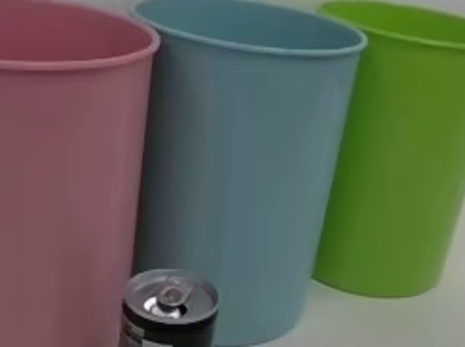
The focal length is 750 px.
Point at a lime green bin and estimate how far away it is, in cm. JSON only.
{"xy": [420, 105], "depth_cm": 56.7}
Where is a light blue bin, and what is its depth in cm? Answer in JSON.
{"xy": [243, 133], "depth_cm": 47.2}
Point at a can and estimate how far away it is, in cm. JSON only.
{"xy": [167, 332], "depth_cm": 38.9}
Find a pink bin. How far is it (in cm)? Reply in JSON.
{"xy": [6, 177], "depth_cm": 37.7}
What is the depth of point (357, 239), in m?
0.62
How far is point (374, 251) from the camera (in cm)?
62.0
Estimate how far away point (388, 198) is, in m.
0.60
